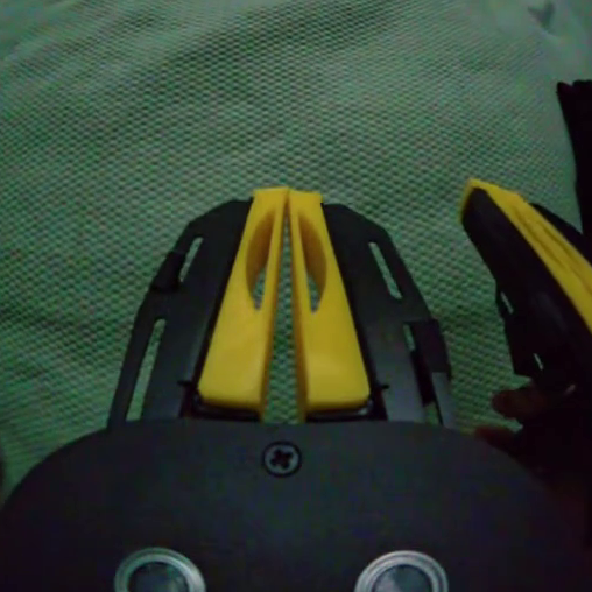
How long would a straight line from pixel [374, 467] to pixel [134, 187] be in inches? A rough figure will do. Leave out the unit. 11
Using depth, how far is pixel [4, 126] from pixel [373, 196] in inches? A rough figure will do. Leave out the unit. 16
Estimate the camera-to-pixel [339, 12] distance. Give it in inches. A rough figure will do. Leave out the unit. 11
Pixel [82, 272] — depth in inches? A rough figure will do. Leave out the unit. 10
